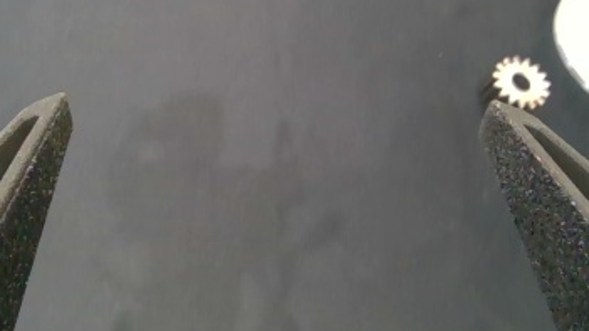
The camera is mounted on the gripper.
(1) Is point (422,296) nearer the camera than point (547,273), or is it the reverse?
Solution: Of point (422,296) and point (547,273), the shallower in depth is point (547,273).
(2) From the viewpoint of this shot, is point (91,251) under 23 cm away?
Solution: no
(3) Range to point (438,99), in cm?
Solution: The estimated depth of point (438,99) from the camera is 43.2 cm.
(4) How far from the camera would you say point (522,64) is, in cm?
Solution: From the viewpoint of this photo, point (522,64) is 42.6 cm away.
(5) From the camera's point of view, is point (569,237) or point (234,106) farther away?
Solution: When point (234,106) and point (569,237) are compared by camera distance, the farther is point (234,106).
